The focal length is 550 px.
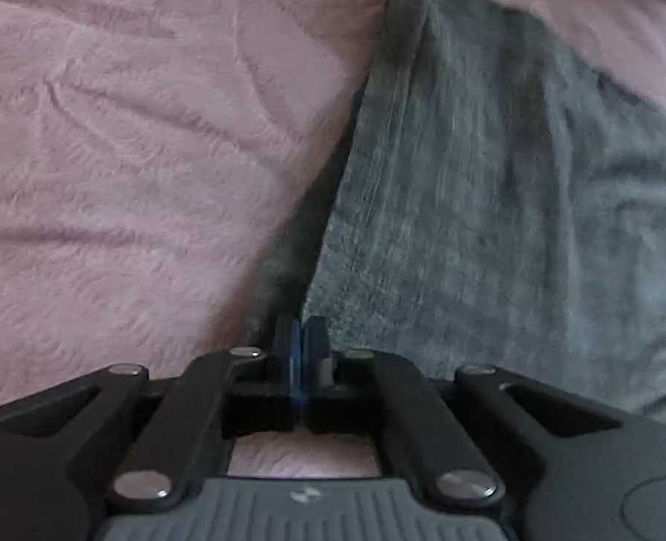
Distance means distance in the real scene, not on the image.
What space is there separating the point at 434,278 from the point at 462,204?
0.040 metres

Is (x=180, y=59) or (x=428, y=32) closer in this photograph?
(x=180, y=59)

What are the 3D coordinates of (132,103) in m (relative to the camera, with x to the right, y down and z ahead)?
(-0.078, -0.064, 0.201)

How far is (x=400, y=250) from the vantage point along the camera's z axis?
0.698 ft

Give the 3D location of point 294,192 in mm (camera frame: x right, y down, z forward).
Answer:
(-15, -30, 214)

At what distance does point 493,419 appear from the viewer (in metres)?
0.083

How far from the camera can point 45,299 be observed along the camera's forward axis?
0.161 meters

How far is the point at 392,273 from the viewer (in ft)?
0.681

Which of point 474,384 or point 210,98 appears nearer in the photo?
point 474,384

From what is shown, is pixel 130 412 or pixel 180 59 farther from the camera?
pixel 180 59

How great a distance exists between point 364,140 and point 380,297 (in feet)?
0.223

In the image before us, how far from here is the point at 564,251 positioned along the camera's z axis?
246 mm

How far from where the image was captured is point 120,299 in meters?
0.172

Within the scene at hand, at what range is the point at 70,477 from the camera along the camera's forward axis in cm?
6.4

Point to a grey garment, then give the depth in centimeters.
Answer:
(523, 196), 24.9 centimeters

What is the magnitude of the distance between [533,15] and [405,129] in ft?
0.560

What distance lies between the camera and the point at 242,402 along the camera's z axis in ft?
0.328

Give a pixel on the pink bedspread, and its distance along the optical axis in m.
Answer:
(20, 55), 0.185 m

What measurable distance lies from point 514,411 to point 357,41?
22.7 cm
